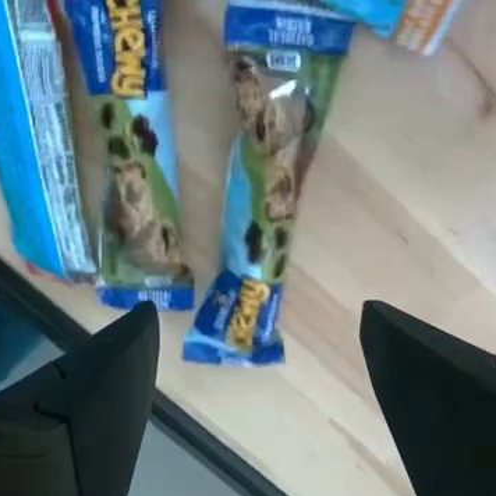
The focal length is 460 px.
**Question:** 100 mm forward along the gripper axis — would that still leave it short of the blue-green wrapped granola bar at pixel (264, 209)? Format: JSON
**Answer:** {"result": false}

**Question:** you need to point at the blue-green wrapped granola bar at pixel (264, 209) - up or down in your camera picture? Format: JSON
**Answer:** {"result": "up"}

